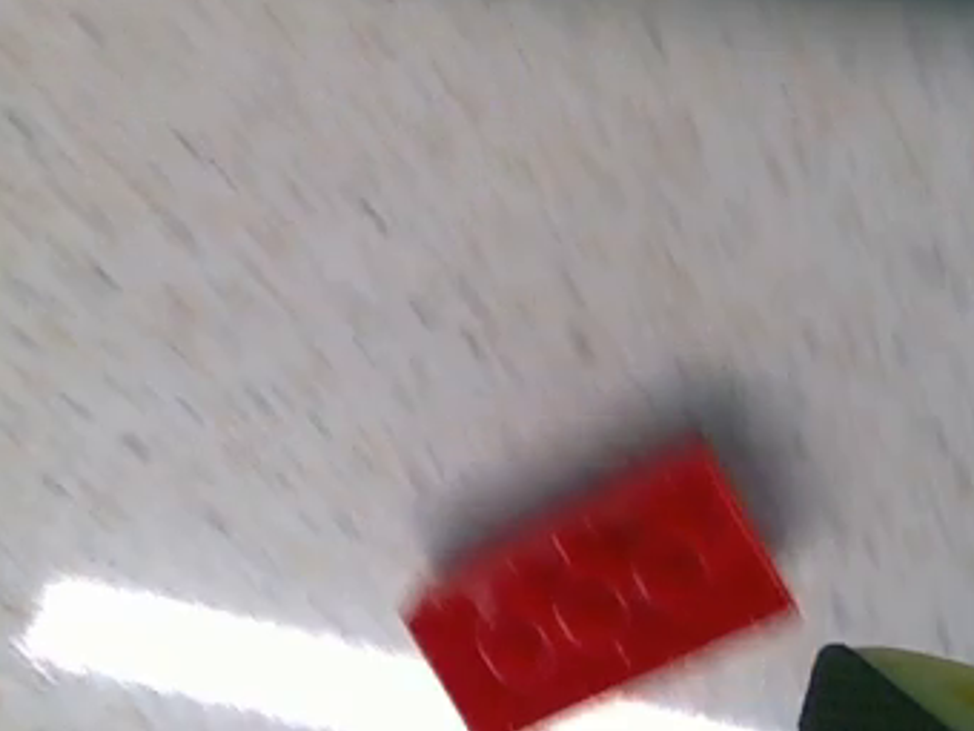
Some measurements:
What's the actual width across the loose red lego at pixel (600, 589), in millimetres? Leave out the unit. 38
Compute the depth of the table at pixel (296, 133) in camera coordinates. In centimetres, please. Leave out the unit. 22.9
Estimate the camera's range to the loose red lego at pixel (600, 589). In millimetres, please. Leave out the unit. 201
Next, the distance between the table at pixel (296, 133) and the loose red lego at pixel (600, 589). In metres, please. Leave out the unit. 0.106
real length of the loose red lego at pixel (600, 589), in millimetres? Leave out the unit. 64
